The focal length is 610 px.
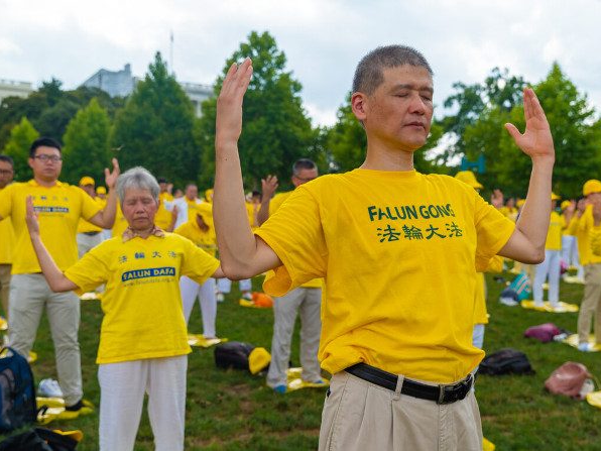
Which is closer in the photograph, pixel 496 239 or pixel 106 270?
pixel 496 239

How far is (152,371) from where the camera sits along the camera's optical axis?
451 centimetres

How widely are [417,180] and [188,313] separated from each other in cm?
735

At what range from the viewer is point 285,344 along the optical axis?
735 centimetres

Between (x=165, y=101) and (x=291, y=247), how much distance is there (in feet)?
144

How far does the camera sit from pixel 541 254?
2.54m

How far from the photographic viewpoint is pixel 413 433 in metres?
2.18

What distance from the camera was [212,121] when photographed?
39.7 m

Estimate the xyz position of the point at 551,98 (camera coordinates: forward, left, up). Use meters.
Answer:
(28.39, -11.71, 5.94)

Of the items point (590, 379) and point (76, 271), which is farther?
point (590, 379)

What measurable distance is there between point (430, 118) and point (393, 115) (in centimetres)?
16

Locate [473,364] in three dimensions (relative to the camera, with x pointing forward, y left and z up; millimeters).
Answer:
(2339, -666, -536)

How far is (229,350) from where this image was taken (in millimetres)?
8275

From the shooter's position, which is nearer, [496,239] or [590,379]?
[496,239]

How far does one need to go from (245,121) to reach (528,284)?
29.4 m

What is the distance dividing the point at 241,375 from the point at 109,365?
3790 mm

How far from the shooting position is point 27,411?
5918 mm

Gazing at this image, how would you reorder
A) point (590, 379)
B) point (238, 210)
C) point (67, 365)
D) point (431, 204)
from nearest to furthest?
point (238, 210)
point (431, 204)
point (67, 365)
point (590, 379)

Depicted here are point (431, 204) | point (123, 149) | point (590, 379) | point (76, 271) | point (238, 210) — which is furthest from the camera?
point (123, 149)

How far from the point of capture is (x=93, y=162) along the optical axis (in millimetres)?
49653

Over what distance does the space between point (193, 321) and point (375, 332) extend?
9.21 meters

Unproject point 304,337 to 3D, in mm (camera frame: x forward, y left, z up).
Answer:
(7691, -45, -1416)

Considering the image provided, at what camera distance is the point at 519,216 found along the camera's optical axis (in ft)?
8.70
